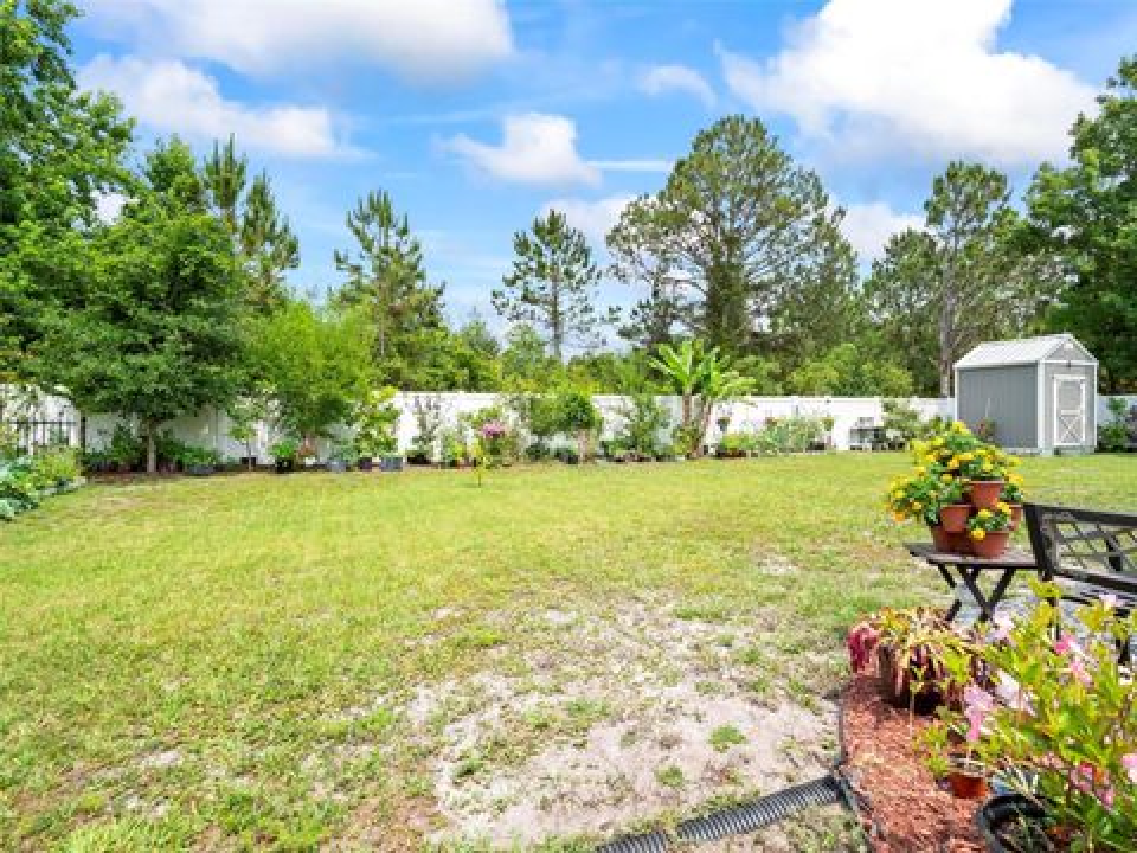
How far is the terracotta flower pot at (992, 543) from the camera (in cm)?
333.0
